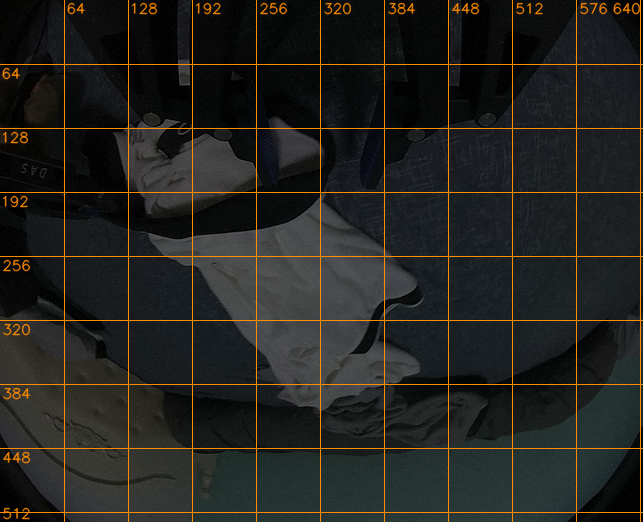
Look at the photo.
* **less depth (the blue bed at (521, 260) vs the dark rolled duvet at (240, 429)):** the blue bed
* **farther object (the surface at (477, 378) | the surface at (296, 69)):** the surface at (477, 378)
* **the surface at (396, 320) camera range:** 293 millimetres
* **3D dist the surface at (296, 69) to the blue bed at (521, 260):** 276 millimetres
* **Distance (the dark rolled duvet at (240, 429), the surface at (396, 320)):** 785 millimetres
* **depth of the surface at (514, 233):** 183 millimetres
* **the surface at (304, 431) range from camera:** 642 millimetres
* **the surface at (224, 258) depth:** 182 millimetres
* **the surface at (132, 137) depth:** 129 millimetres
